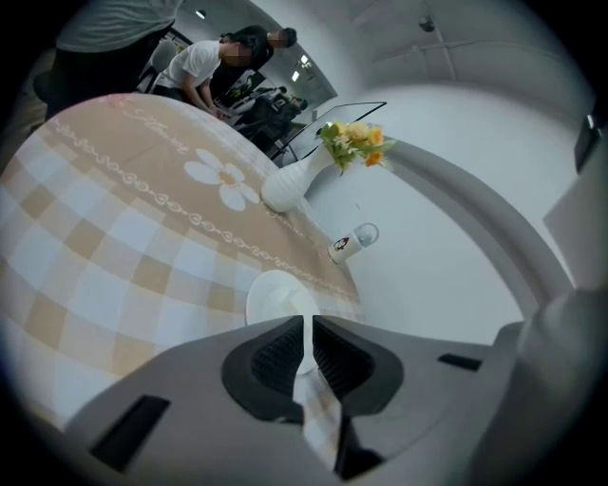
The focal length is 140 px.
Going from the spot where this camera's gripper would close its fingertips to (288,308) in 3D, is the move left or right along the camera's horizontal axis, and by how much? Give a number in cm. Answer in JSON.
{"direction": "left", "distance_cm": 3.4}

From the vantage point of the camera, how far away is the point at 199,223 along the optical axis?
16.5 centimetres

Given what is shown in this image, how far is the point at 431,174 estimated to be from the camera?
0.625 metres

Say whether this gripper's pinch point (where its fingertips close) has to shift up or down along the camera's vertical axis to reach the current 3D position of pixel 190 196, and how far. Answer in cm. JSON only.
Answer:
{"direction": "up", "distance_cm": 11.9}

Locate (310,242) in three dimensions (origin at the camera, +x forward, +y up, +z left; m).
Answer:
(0.472, -0.001, -0.017)

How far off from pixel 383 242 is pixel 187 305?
775mm

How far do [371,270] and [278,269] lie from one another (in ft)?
1.826

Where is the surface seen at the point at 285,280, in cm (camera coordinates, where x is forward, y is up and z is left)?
(24.5, -6.8, 3.4)

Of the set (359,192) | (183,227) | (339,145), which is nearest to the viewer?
(183,227)

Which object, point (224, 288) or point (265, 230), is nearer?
point (224, 288)

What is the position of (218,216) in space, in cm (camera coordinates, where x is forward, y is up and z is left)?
(19.9, 3.9, 13.4)

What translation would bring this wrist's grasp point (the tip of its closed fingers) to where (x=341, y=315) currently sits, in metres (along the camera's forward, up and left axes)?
(0.239, -0.142, -0.089)

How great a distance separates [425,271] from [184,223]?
0.757 metres

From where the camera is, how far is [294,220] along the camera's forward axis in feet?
1.517

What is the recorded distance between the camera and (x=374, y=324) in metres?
0.528

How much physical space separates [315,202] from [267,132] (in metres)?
1.009

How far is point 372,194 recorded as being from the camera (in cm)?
86.8

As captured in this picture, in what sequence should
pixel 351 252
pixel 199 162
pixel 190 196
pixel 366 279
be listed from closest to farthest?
pixel 190 196
pixel 199 162
pixel 351 252
pixel 366 279

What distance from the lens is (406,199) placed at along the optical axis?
0.699 m

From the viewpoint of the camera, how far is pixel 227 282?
15.6 cm

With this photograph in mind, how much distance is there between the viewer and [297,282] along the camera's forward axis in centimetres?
27.0

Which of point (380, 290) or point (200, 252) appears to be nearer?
point (200, 252)

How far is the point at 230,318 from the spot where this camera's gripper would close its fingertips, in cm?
9.5

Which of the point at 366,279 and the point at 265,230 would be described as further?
the point at 366,279

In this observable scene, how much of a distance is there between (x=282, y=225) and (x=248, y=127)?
117.1cm

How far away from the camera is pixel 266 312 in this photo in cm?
17.6
